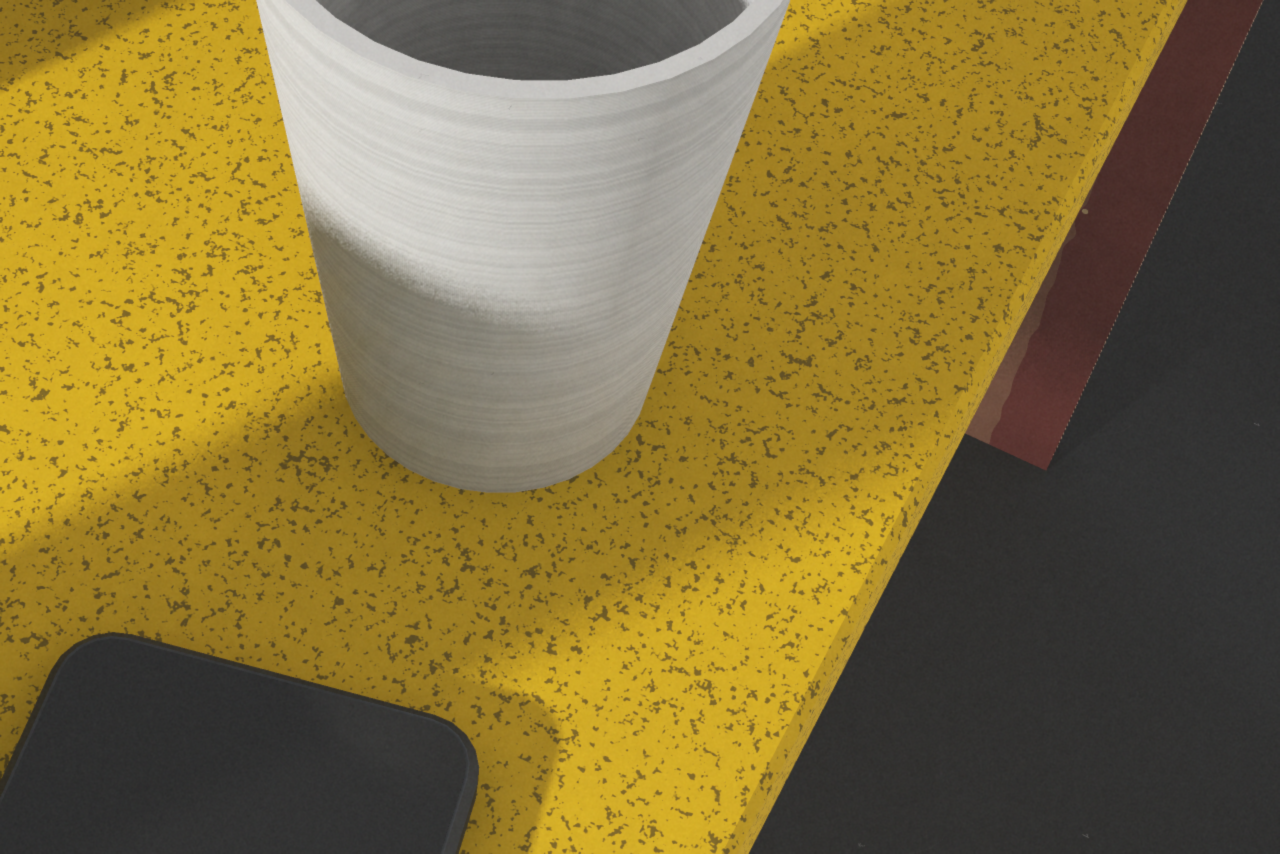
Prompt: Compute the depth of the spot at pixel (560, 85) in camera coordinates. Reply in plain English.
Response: I'd say 10.6 inches.

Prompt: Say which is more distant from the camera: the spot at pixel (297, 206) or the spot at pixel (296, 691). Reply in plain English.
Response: That's the spot at pixel (297, 206).

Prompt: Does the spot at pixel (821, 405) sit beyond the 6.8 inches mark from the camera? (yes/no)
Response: Yes

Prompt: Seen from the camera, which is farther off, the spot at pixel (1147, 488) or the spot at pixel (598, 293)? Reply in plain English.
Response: The spot at pixel (1147, 488), it's more distant.

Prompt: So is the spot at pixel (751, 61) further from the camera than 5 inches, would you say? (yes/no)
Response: Yes

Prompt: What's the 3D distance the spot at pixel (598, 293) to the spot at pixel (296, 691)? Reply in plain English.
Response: The distance is about 3.1 inches.

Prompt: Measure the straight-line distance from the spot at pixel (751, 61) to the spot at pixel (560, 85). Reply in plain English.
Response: It's about 1.2 inches.

